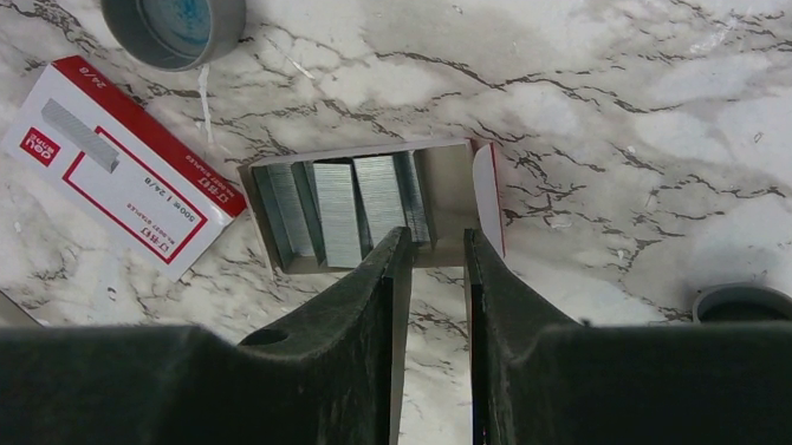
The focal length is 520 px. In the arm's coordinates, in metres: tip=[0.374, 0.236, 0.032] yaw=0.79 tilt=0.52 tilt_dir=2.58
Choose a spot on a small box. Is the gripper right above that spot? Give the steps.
Small box: pixel (456, 162)
Spot straight below the gripper: (445, 221)
Offset right in the image ~ 0.004 m
Offset up in the image ~ 0.019 m
Image right, in the arm's axes = (cos(yaw), sin(yaw)) = (cos(0.79), sin(0.79)) = (0.704, 0.710)
Image up, in the arm's axes = (-sin(yaw), cos(yaw)) = (-0.710, 0.704)
Move = offset right * image right + offset up * image up = 0.004 * (0.704, 0.710) + 0.019 * (-0.710, 0.704) = (-0.011, 0.016) m
Target = tip + move = (0.374, 0.236) + (-0.011, 0.016) = (0.363, 0.252) m
Length of the move = sqrt((-0.011)**2 + 0.016**2) = 0.019 m
Lined up (within 0.02 m)? 0.019 < 0.02, so yes
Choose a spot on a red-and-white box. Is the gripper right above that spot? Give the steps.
Red-and-white box: pixel (84, 136)
Spot straight below the gripper: (445, 221)
Offset right in the image ~ -0.110 m
Offset up in the image ~ 0.027 m
Image right, in the arm's axes = (cos(yaw), sin(yaw)) = (cos(0.79), sin(0.79)) = (0.704, 0.710)
Image up, in the arm's axes = (-sin(yaw), cos(yaw)) = (-0.710, 0.704)
Move = offset right * image right + offset up * image up = -0.110 * (0.704, 0.710) + 0.027 * (-0.710, 0.704) = (-0.097, -0.059) m
Target = tip + move = (0.374, 0.236) + (-0.097, -0.059) = (0.277, 0.177) m
Length of the move = sqrt((-0.097)**2 + (-0.059)**2) = 0.114 m
Lined up (within 0.02 m)? 0.114 >= 0.02, so no
